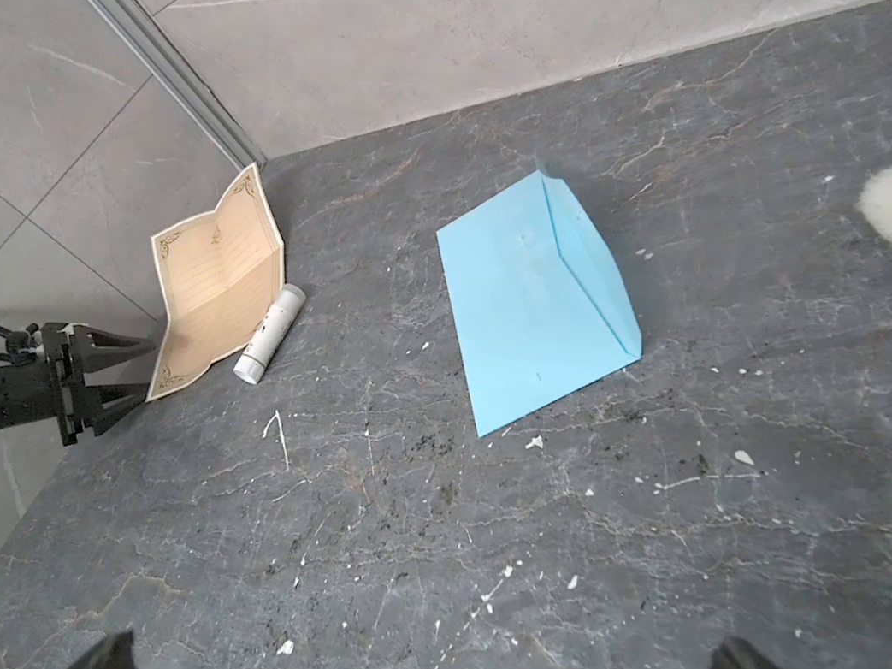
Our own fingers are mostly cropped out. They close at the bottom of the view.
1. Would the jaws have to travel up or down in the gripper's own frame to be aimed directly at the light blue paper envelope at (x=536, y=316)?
In the tool frame, the vertical direction toward the light blue paper envelope at (x=536, y=316) is down.
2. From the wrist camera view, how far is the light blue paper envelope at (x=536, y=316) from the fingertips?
Measured at the fingertips, my distance to the light blue paper envelope at (x=536, y=316) is 0.325 m.
